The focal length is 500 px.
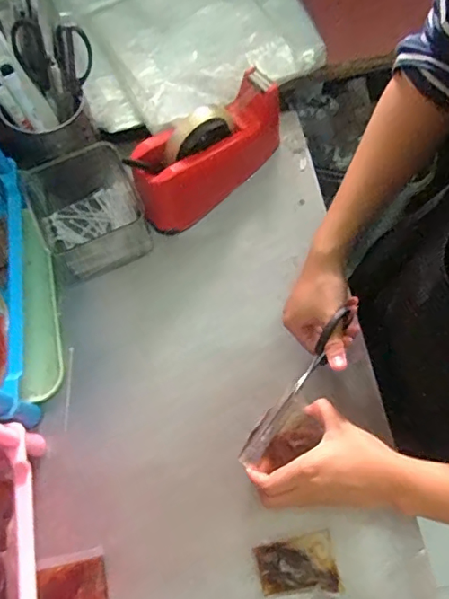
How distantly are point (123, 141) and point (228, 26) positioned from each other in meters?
0.21

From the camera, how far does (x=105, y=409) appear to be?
0.55m

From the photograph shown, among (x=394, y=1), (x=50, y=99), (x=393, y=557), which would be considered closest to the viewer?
(x=393, y=557)

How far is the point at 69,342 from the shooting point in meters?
0.58

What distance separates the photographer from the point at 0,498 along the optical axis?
18.69 inches

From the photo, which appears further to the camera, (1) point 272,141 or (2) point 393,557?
(1) point 272,141

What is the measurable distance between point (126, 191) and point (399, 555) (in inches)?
20.30

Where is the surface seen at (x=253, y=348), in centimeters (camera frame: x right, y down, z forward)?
(3.3, 5.7, 57.1)

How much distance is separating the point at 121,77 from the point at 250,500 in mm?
530

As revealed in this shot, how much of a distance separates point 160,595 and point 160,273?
348 mm

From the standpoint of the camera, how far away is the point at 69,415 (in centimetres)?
54.6

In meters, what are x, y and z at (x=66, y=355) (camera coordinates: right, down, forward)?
(-0.185, 0.065, 0.579)

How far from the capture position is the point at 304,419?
0.48 meters

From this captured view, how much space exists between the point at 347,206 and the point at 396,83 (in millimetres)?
110

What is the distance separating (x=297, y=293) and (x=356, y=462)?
16.8 cm

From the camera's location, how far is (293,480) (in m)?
0.43

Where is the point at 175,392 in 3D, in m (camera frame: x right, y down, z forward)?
(-0.054, 0.104, 0.554)

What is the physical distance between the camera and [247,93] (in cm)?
59.1

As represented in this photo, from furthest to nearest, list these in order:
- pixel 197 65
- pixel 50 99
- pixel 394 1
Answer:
pixel 394 1
pixel 197 65
pixel 50 99

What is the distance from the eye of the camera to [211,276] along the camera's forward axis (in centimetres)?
60.8

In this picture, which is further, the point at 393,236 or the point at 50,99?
the point at 50,99

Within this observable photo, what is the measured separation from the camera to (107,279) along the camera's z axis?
61.0cm

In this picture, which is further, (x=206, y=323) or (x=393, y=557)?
(x=206, y=323)
